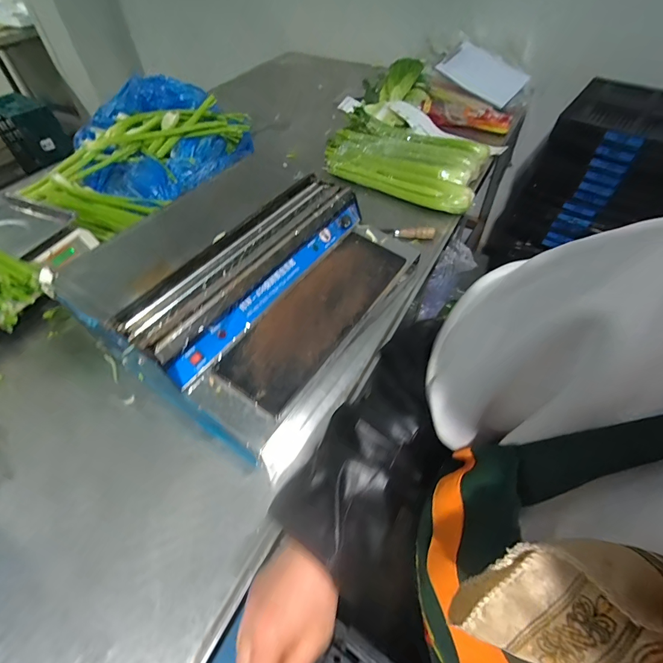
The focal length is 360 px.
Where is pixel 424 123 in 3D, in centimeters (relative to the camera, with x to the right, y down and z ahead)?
(30.0, -67.4, 117.4)

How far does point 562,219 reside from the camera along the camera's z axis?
1283 millimetres

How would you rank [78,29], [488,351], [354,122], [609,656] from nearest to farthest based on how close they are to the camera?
[609,656] < [488,351] < [354,122] < [78,29]

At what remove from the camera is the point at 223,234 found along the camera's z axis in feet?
1.981

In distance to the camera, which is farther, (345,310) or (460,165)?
(460,165)

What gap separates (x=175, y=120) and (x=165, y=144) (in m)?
0.092

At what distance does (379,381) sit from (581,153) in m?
1.163

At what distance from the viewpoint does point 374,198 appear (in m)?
1.004

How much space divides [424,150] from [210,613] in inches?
43.83

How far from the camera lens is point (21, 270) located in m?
0.603

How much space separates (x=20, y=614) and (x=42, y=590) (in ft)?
0.093

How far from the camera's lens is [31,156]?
6.488 ft

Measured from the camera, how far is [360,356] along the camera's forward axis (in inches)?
26.11

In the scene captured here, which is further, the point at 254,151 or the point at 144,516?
the point at 254,151

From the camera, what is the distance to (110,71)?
7.088 feet

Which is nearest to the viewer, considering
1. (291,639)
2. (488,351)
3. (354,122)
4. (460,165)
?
(488,351)

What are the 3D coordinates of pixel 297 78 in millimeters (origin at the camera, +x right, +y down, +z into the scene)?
(-135, -1001, 1432)

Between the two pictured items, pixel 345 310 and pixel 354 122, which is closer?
pixel 345 310

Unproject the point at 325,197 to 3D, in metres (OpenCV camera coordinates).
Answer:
(-0.012, -0.253, 0.685)

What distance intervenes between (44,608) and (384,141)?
3.926ft

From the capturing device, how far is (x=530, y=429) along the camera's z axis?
19.8cm

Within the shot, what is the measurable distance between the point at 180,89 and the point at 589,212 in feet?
4.560

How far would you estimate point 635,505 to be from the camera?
16.1cm
